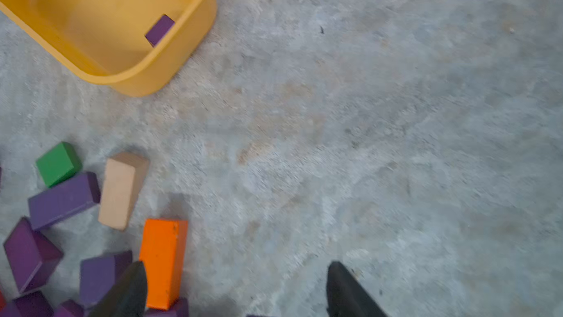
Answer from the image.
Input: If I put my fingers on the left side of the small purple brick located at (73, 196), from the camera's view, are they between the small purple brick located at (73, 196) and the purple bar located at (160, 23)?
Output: no
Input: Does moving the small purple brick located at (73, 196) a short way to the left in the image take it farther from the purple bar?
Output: yes
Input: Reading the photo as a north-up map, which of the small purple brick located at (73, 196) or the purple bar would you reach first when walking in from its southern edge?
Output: the small purple brick
